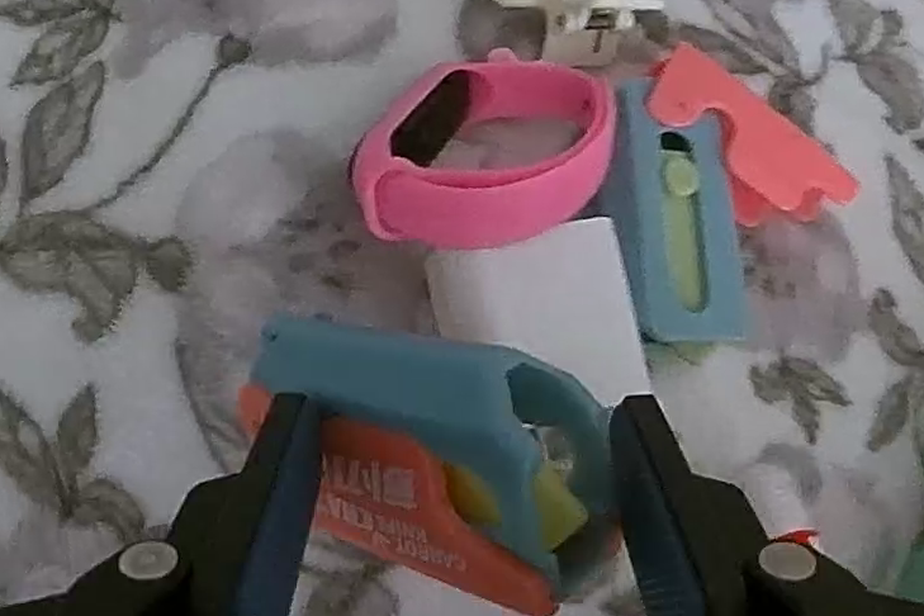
(1) Hey, how would you shift the blue sharpener @ column 668, row 207 so it ends up where the pink wristband @ column 408, row 200 is? Use the camera's left/right, up/down and forward/back.
Solution: left by 6.3 centimeters, then up by 0.1 centimeters, then back by 3.1 centimeters
(2) Is the width of the pink wristband too great for fingers that open to 10 centimeters?
Solution: no
